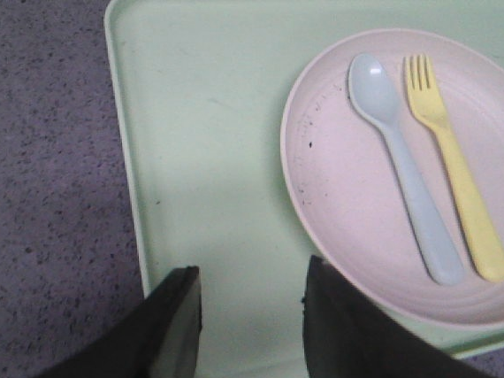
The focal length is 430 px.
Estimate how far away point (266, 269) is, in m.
0.24
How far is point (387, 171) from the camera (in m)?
0.28
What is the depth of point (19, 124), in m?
0.24
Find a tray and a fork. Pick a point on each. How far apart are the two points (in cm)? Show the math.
Tray: pixel (205, 71), depth ≈ 28.2 cm
Fork: pixel (486, 250), depth ≈ 27.0 cm
Gap across the image ≈ 20.9 cm
Depth gap = 28.2 - 27.0 = 1.2 cm
Straight-line distance = √(gap across the image² + depth gap²) = √(20.9² + 1.2²) = 20.9 cm
